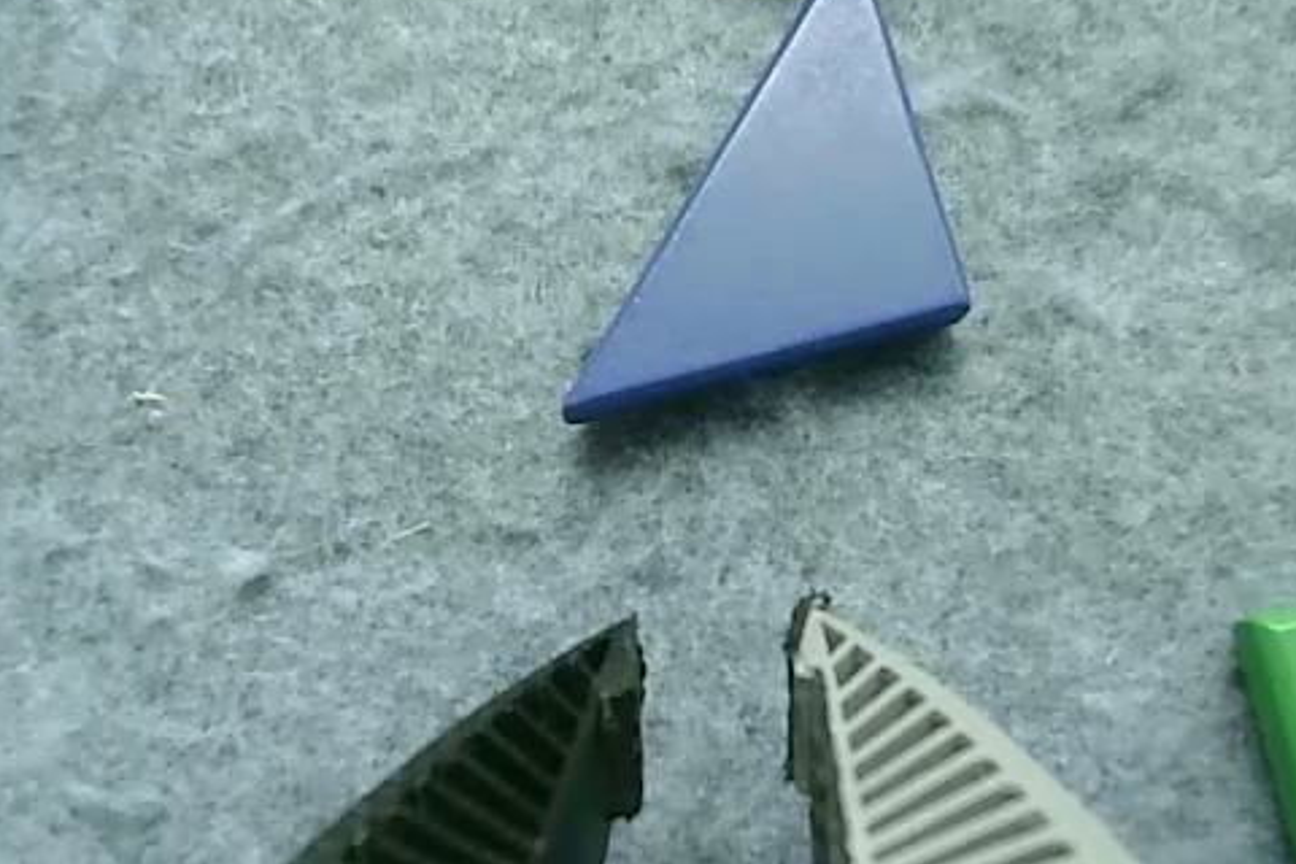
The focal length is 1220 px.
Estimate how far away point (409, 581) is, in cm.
14.2
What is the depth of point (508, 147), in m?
0.149
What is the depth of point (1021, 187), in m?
0.144
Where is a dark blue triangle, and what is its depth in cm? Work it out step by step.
Pixel: (803, 236)
Edges: (702, 178), (944, 326)
Size in the image = sqrt((944 - 702)**2 + (326 - 178)**2) = 284 px
True size ~ 3.2 cm
Depth = focal length * true size / size in the image = 1220 * 3.2 / 284 = 13.7 cm
